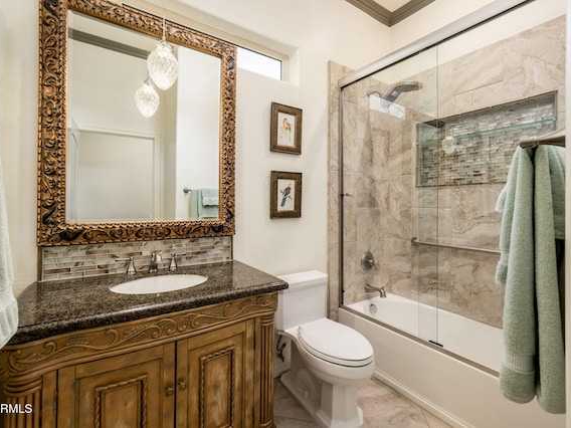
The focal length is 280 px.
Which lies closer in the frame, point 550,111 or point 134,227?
point 134,227

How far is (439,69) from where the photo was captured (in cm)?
207

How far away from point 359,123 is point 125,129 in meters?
1.75

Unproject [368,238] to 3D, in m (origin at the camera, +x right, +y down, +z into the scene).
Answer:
(0.72, 0.21, 2.46)

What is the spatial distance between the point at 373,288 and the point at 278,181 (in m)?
1.27

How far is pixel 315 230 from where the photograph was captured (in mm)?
2231

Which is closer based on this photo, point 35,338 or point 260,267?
point 35,338

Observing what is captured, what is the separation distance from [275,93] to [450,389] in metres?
2.15

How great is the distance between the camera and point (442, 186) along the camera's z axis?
7.28ft

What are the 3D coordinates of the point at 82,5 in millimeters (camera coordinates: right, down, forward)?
(-976, -1005, 1354)

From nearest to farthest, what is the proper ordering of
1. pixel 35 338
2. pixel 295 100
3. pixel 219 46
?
1. pixel 35 338
2. pixel 219 46
3. pixel 295 100

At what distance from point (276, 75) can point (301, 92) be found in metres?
0.25

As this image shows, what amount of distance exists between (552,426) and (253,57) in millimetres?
2640

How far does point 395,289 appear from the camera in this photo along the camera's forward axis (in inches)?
95.5

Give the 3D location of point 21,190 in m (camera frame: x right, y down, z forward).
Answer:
(-1.20, -0.11, 1.27)

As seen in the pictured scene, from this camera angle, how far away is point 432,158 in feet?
7.35

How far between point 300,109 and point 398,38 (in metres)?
1.41

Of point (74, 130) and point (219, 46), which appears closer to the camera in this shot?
point (74, 130)

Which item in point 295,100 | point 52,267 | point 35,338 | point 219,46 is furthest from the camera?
point 295,100

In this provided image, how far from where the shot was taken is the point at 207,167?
1726 mm

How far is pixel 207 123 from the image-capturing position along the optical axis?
1725mm

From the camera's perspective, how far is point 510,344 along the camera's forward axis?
0.73m

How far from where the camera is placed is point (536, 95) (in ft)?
5.94
